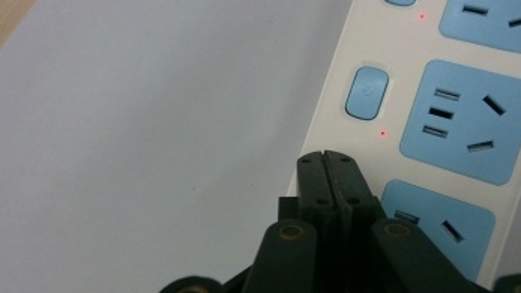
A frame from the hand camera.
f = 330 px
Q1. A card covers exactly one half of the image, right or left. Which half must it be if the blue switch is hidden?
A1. right

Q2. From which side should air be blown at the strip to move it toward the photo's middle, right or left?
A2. right

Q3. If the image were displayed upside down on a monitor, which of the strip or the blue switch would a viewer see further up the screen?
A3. the strip

